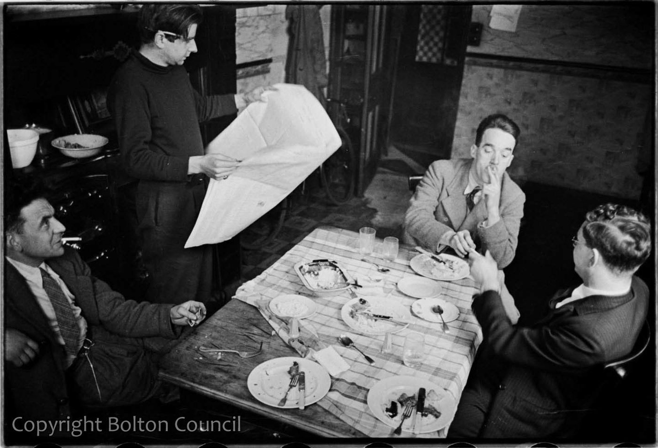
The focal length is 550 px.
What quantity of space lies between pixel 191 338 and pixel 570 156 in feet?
4.77

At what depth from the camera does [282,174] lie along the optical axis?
6.68 feet

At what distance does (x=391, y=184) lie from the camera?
2.10 m

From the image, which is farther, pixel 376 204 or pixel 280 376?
pixel 376 204

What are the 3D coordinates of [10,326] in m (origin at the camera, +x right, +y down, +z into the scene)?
(-1.12, 0.36, 1.95)

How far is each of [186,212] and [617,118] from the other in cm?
156

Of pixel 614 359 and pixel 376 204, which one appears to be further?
pixel 376 204

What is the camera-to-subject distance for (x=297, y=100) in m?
2.00

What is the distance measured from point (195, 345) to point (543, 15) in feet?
5.31

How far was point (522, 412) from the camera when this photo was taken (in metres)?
1.96

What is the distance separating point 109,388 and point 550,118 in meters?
1.85

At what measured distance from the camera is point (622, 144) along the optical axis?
1950 mm

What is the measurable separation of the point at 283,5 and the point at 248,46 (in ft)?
0.60

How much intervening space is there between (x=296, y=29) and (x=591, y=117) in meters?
1.07

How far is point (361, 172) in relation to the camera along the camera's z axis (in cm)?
210

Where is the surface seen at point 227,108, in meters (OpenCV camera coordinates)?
(-0.36, -0.41, 1.96)

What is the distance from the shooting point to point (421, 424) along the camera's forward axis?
171 centimetres

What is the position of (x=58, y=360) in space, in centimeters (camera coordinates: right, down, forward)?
(-93, 47, 191)

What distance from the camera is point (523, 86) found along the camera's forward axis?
1.92 metres

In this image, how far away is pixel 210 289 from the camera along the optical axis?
2.11 m
